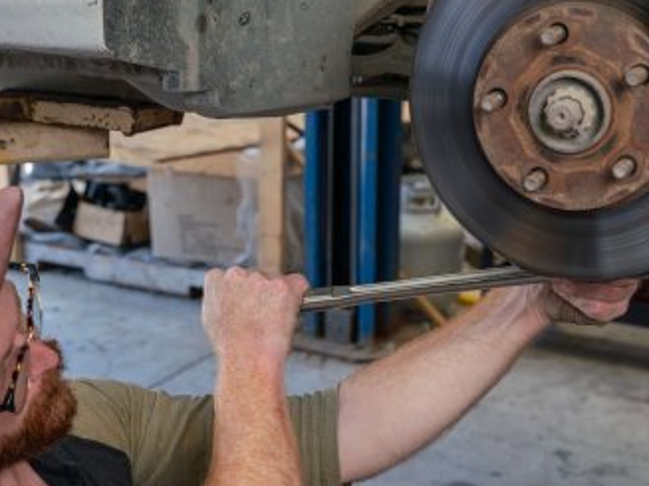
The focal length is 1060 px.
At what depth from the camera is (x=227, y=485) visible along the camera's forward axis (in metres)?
1.02

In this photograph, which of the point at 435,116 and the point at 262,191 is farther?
the point at 262,191

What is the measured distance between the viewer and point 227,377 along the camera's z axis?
1096 mm

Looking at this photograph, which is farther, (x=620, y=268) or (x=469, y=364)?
(x=469, y=364)

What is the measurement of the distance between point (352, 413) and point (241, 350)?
0.98 feet

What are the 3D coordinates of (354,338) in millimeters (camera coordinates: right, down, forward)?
(112, 356, 3944)

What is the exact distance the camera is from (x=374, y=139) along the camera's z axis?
3753 mm

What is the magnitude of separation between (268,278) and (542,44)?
38cm

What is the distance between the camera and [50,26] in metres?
1.24

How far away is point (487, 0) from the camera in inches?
44.5

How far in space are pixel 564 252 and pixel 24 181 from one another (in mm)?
4553

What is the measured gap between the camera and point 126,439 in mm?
1374

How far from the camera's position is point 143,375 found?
3.69 metres

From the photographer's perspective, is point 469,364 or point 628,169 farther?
point 469,364

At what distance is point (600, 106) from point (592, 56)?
0.17 feet

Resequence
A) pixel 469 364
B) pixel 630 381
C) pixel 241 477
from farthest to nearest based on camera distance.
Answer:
pixel 630 381 > pixel 469 364 > pixel 241 477

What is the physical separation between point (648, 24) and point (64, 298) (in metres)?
3.82

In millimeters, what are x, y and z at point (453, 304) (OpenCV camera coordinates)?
(529, 253, 4320)

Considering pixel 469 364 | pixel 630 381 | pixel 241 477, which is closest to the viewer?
pixel 241 477

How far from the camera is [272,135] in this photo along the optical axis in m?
3.87

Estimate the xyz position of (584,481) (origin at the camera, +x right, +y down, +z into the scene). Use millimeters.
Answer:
(720, 659, 2890)

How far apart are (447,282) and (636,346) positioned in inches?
116

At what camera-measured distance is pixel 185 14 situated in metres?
1.25
